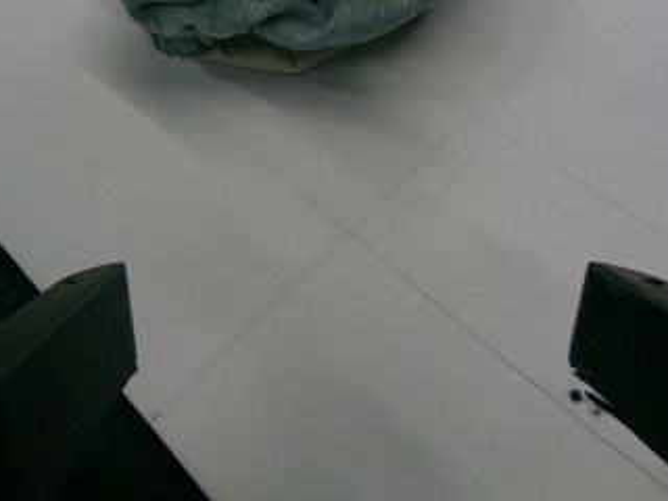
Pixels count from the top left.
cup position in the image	no cup in this image
